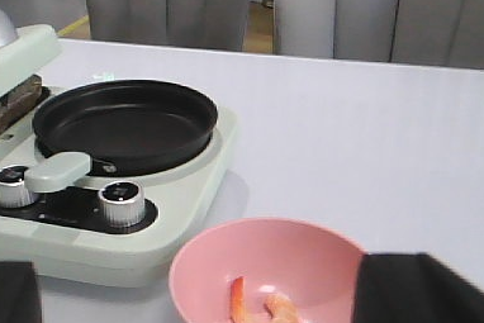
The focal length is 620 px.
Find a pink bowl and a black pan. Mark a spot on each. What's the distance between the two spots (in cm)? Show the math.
Pink bowl: pixel (300, 260), depth ≈ 42.7 cm
Black pan: pixel (140, 127), depth ≈ 57.9 cm
Offset in the image plane ≈ 15.2 cm
Depth offset = 57.9 - 42.7 = 15.2 cm
Straight-line distance = √(offset in the image plane² + depth offset²) = √(15.2² + 15.2²) = 21.5 cm
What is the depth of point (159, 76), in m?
0.85
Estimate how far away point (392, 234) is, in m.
0.52
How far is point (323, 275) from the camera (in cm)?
42.1
